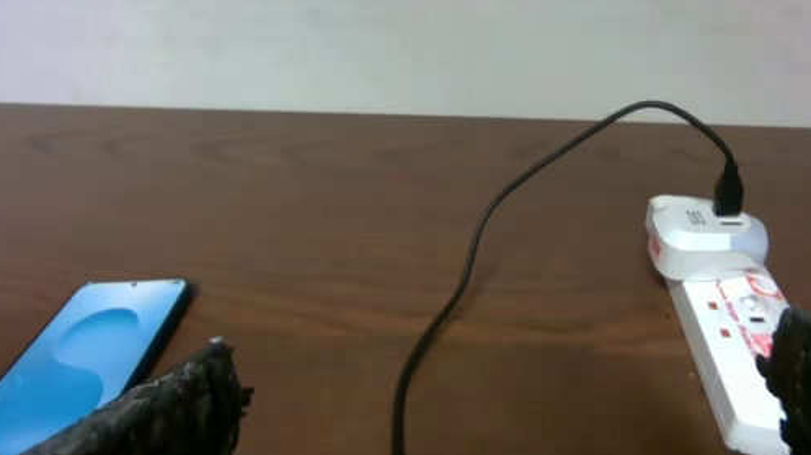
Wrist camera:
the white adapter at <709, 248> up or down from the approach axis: Down.
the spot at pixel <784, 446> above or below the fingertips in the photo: Below.
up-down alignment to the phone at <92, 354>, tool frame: Down by 5.8 inches.
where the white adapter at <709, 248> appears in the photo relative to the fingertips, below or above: Above.
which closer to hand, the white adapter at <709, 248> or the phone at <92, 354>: The white adapter.
